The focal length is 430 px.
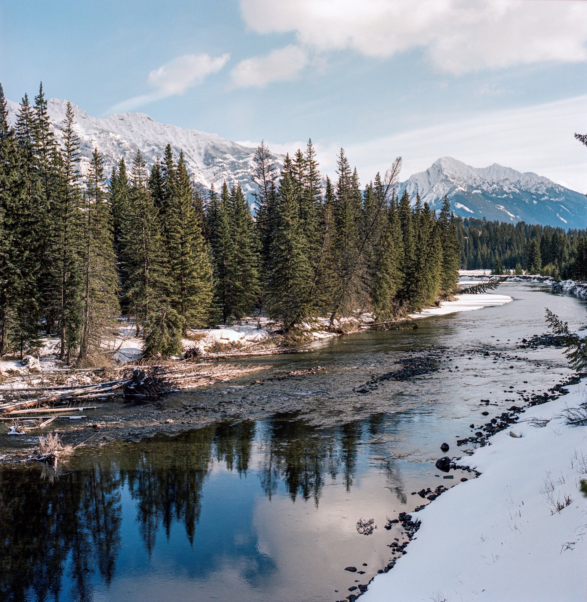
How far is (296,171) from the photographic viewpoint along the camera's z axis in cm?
5869

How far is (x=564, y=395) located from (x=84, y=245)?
29789 millimetres

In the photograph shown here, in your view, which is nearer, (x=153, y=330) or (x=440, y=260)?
(x=153, y=330)

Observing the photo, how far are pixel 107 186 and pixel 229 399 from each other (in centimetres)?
4269

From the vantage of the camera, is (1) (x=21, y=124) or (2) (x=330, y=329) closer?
(1) (x=21, y=124)

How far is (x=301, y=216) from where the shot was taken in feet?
179

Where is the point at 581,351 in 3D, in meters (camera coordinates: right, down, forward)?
(7.08, 1.24, 10.58)

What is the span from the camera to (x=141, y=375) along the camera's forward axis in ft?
82.7

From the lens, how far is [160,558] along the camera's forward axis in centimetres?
1015

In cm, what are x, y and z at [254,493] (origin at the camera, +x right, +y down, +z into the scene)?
(-117, 581, 1297)

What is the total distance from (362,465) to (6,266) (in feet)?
90.1

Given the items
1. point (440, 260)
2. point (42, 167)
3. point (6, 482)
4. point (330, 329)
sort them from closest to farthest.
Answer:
point (6, 482) → point (42, 167) → point (330, 329) → point (440, 260)

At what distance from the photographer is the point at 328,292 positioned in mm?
49781

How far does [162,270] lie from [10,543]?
1062 inches

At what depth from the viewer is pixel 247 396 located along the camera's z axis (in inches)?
920

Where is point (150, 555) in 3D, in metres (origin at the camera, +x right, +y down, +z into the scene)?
(-3.42, 6.07, 10.29)

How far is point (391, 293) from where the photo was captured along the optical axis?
5809 cm

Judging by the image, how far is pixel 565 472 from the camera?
8.62m

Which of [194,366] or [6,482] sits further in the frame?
[194,366]

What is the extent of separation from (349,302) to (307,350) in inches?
541

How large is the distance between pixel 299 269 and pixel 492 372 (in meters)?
22.7

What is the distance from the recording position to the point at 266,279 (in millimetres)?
49688

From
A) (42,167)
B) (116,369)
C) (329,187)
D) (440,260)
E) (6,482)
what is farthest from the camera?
(440,260)
